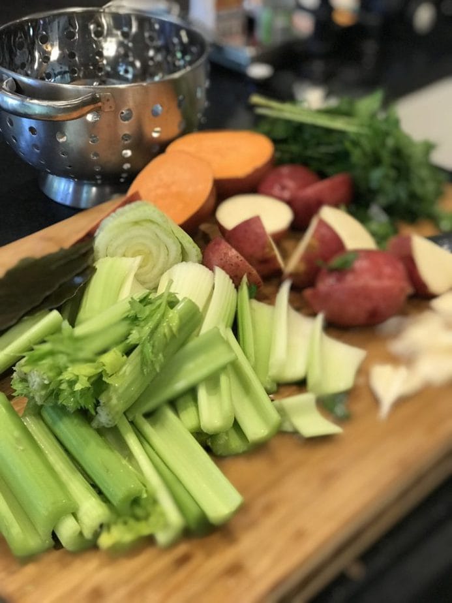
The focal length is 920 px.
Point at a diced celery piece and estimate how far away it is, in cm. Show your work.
Location: (306, 416)
Opposite edges: (280, 398), (332, 434)
Apparent span = sqrt((332 - 280)^2 + (434 - 398)^2) = 63 px
Real span ≈ 3.7 cm
Depth = focal length * real span / apparent span = 920 * 3.7 / 63 = 54.0 cm
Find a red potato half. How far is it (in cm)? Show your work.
Location: (361, 290)
Opposite edges: (308, 303), (407, 277)
Apparent span = sqrt((407 - 308)^2 + (303 - 277)^2) = 102 px
Real span ≈ 6.6 cm
Depth = focal length * real span / apparent span = 920 * 6.6 / 102 = 59.5 cm
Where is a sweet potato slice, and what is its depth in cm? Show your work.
Location: (230, 157)
Opposite edges: (174, 140), (269, 168)
Apparent span = sqrt((269 - 174)^2 + (168 - 140)^2) = 99 px
Real span ≈ 7.3 cm
Depth = focal length * real span / apparent span = 920 * 7.3 / 99 = 67.8 cm
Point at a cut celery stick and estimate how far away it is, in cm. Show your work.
Location: (154, 487)
Opposite edges: (122, 416), (177, 539)
Apparent span = sqrt((177 - 122)^2 + (539 - 416)^2) = 135 px
Real span ≈ 7.1 cm
Depth = focal length * real span / apparent span = 920 * 7.1 / 135 = 48.4 cm
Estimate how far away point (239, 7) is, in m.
0.905
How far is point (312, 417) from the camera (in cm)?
53.1
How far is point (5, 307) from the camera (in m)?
0.533
